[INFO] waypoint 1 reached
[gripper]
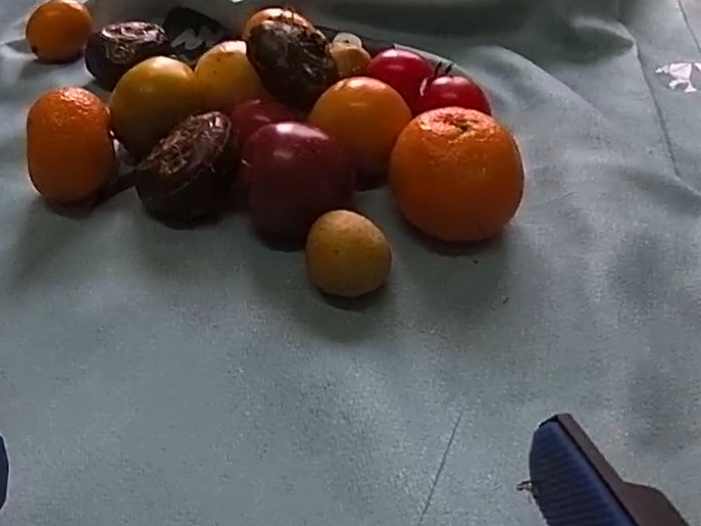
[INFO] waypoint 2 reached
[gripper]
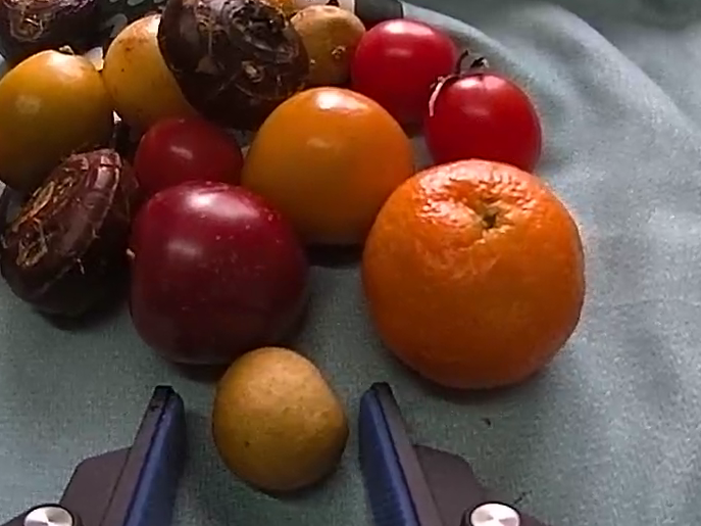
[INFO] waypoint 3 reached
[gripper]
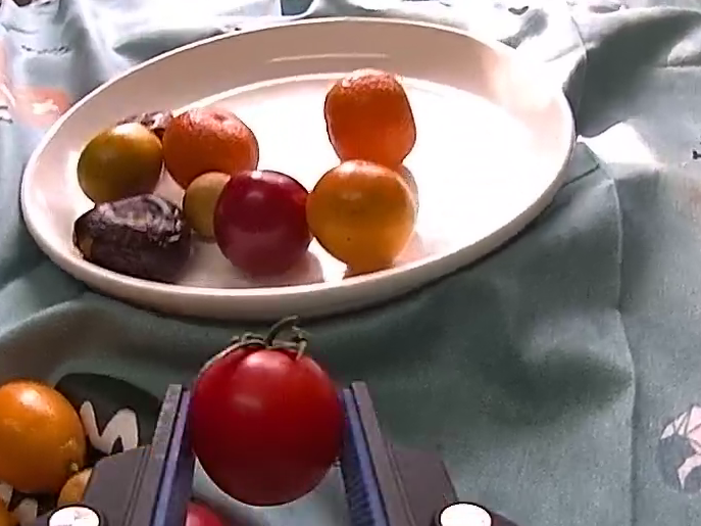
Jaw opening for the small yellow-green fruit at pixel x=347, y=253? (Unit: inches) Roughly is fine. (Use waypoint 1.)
1
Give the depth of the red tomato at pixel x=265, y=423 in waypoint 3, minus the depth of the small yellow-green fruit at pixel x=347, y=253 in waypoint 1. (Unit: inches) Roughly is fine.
-3
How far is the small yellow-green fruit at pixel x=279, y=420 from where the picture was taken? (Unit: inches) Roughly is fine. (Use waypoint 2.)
4
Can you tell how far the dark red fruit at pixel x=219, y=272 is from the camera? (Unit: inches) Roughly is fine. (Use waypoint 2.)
5
